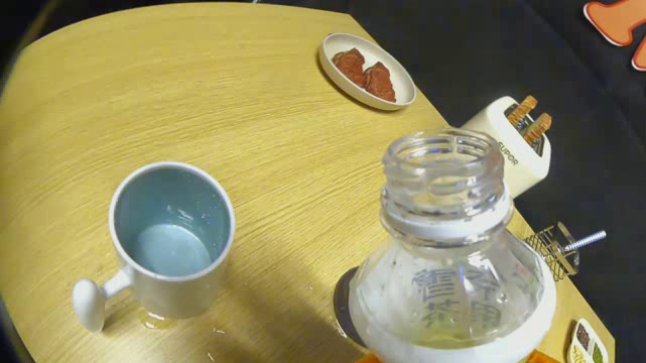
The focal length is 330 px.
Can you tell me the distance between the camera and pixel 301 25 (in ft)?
2.169

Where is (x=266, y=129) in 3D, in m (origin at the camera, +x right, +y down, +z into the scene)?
(-0.069, -0.068, 0.382)

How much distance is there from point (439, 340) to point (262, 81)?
439 mm

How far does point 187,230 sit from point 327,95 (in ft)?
1.143

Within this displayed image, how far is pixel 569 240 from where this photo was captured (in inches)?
16.32

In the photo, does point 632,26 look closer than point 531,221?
Yes

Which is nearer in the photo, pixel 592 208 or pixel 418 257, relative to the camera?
pixel 418 257

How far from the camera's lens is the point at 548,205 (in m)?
0.547

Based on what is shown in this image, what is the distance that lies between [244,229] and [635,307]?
80.4cm

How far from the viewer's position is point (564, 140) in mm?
496

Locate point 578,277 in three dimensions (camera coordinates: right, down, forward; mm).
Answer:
(541, 242, 529)

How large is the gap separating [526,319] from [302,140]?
361 mm

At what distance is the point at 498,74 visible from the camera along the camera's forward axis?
558 mm

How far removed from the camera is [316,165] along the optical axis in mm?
389

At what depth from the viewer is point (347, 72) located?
546 millimetres

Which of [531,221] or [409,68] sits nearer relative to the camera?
[531,221]

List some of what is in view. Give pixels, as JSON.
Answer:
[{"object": "uncapped clear bottle", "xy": [451, 282]}]

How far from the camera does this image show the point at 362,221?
1.195 feet
